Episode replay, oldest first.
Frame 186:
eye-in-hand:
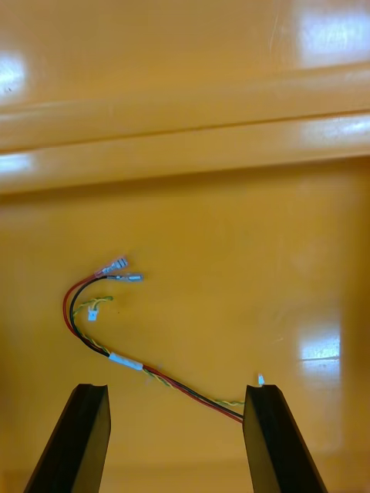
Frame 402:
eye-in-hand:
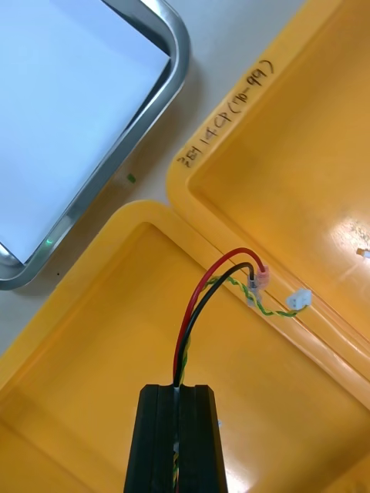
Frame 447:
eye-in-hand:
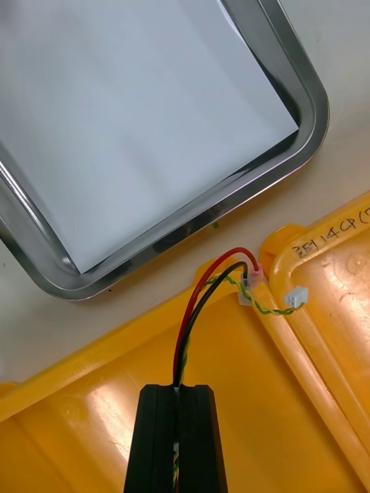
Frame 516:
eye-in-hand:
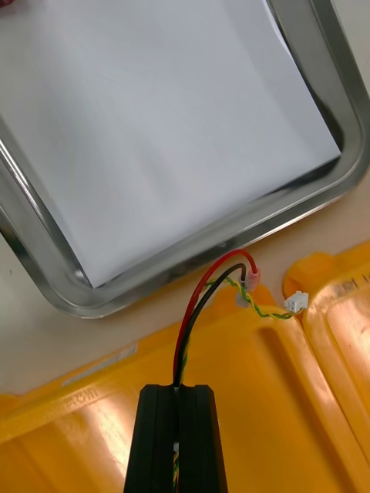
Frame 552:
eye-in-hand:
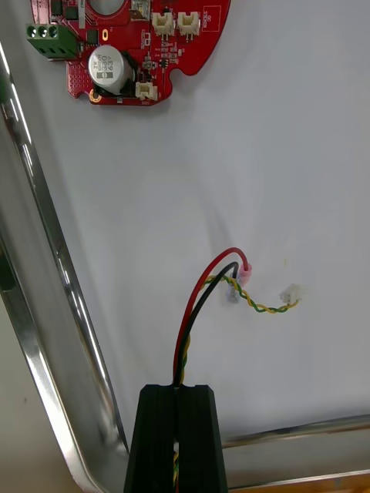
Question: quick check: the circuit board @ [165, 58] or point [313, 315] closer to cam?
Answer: the circuit board @ [165, 58]

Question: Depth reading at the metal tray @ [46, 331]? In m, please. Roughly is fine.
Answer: ~0.16 m

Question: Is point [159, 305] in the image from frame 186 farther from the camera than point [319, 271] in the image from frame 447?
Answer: nope

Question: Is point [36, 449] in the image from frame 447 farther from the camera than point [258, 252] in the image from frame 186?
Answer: yep

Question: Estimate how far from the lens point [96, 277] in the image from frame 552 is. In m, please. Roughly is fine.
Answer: ~0.17 m

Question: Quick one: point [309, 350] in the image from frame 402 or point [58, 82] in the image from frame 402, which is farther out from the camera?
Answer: point [58, 82] in the image from frame 402

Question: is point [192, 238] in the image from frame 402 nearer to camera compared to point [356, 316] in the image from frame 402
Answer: yep

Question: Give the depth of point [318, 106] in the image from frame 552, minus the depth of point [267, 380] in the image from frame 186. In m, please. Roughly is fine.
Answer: -0.07 m

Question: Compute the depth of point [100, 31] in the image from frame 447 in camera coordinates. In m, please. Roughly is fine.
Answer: ~0.23 m

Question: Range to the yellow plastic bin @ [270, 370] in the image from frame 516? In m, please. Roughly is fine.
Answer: ~0.27 m

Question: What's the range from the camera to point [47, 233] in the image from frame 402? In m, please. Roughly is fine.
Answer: ~0.27 m

